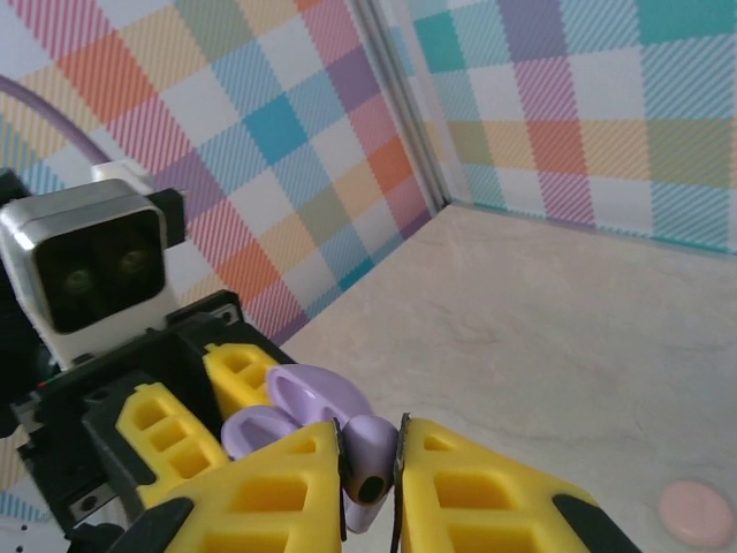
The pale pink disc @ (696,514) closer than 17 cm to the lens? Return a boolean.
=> false
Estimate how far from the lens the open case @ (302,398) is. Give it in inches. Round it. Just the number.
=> 6
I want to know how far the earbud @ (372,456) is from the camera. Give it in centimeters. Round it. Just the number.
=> 8
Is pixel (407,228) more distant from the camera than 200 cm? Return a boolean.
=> false
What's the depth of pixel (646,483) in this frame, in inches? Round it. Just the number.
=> 16
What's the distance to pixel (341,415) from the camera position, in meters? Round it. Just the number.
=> 0.14
